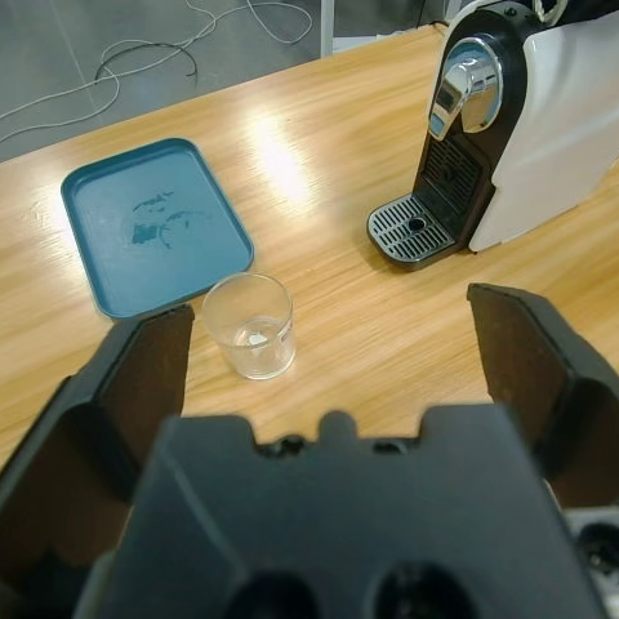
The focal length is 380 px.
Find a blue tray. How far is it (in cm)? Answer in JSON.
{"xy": [152, 226], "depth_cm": 44.6}
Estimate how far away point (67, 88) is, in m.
1.746
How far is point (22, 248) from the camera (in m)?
0.432
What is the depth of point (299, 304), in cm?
40.5
